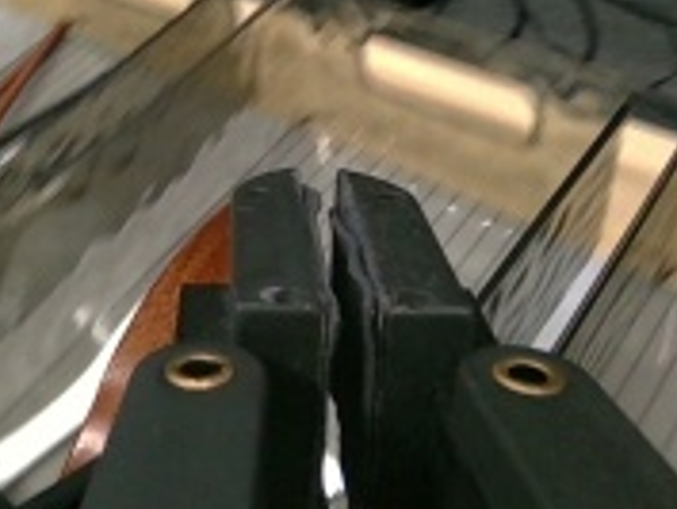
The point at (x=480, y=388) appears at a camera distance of 7cm.
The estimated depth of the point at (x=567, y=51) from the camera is 143cm.
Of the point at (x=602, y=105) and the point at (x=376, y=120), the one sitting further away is the point at (x=376, y=120).
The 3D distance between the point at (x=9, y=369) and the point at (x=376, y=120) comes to 19cm.
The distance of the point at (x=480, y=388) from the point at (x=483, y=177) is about 30cm.
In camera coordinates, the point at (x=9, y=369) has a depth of 33cm.
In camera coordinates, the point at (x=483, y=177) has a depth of 36cm.
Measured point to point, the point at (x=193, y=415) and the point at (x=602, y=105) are 27cm apart.
